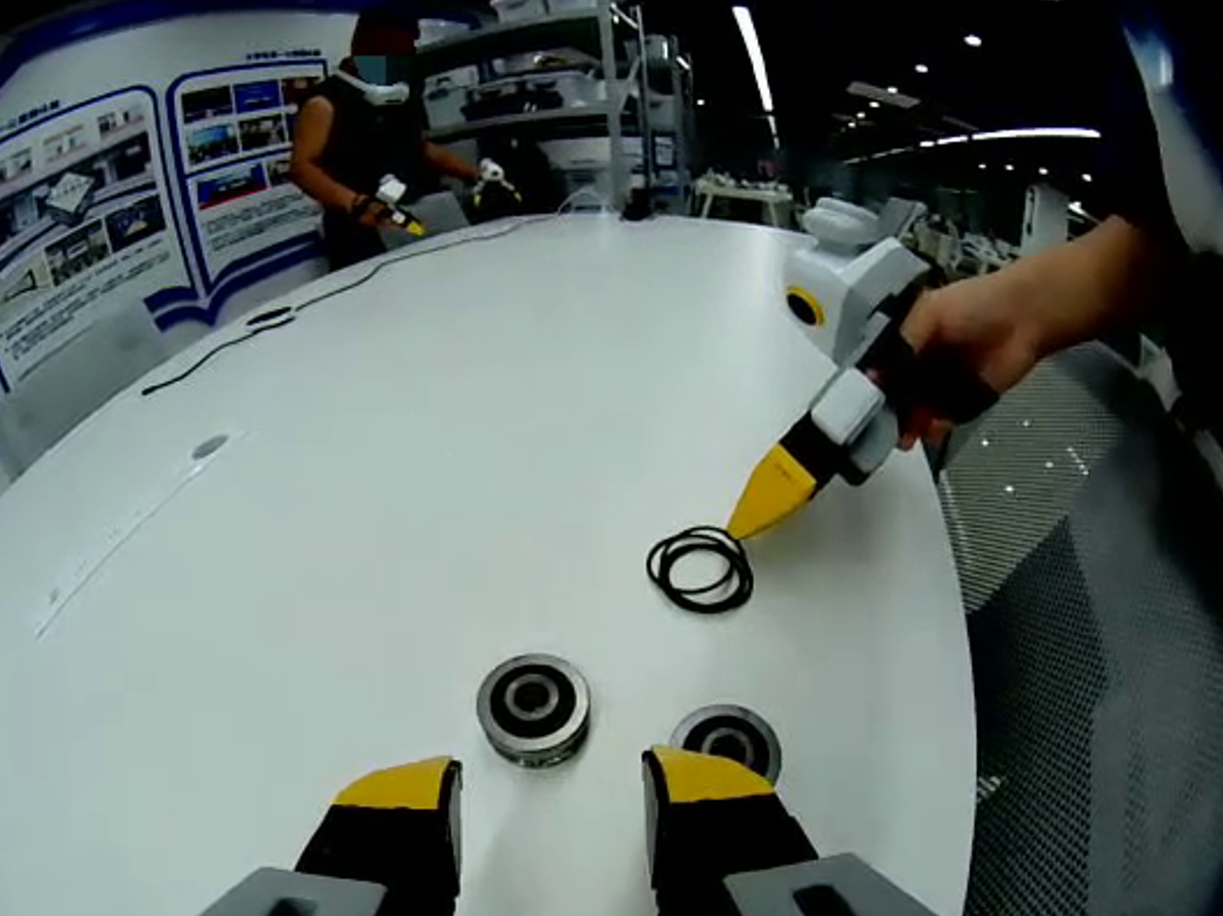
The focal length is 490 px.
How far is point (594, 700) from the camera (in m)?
0.190
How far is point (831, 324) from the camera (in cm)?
21.0
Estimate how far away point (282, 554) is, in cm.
27.2
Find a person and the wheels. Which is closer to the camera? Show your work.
Person: at (373, 124), depth ≈ 97.7 cm
Wheels: at (533, 712), depth ≈ 16.8 cm
Compare the depths: 16.8 < 97.7
Closer to the camera: wheels
